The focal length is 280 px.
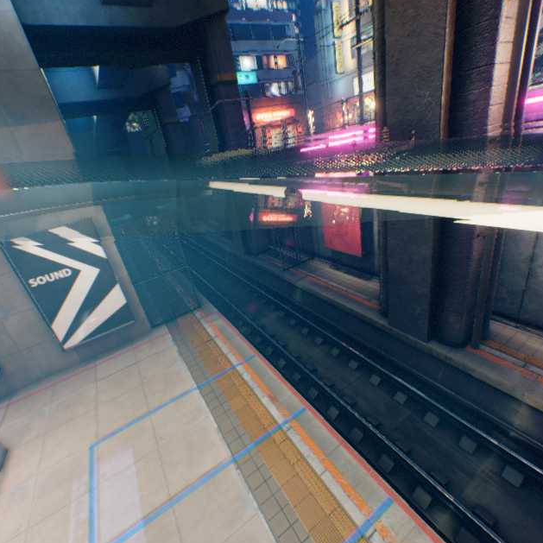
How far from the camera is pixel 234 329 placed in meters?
12.2

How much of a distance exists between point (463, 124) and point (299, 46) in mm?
27247

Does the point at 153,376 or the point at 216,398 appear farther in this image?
the point at 153,376

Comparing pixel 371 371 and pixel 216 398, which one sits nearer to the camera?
pixel 216 398

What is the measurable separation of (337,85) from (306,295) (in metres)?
24.1

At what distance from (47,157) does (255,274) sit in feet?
41.4

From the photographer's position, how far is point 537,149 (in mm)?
7343

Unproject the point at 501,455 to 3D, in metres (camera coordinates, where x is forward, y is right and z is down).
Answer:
(6.96, 5.83, 4.65)

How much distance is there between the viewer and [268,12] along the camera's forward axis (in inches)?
1320

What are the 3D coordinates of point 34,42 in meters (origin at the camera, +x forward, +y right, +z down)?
(12.33, -10.56, -10.17)

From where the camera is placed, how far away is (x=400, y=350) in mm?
10346

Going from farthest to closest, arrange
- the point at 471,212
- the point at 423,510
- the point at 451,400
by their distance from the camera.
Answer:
1. the point at 451,400
2. the point at 423,510
3. the point at 471,212

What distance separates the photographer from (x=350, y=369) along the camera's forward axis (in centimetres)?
1054

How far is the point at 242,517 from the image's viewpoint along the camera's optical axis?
5837mm

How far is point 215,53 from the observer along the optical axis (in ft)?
50.4

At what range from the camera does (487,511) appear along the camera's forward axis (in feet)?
20.1

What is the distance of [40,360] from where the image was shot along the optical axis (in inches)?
442

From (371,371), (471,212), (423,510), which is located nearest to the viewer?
(471,212)

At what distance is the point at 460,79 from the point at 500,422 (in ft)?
29.2

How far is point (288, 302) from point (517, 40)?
1308 centimetres

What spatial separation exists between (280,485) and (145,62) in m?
20.2

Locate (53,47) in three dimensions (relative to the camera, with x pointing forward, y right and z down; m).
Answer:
(12.69, -9.96, -10.27)

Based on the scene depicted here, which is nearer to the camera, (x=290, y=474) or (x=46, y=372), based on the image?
(x=290, y=474)
